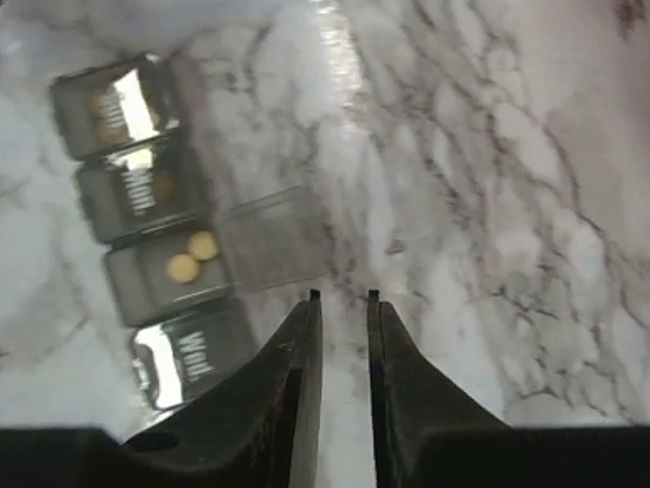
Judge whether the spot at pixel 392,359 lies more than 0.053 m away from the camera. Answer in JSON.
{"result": true}
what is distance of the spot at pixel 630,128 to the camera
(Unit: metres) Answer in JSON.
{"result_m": 0.240}
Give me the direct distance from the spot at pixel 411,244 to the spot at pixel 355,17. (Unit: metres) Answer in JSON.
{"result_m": 0.085}
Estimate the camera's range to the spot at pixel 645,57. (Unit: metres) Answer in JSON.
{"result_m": 0.239}
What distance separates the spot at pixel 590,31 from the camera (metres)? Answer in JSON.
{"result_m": 0.238}
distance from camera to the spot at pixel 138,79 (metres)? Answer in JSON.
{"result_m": 0.216}
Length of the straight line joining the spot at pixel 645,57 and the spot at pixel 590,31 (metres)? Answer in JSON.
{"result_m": 0.024}
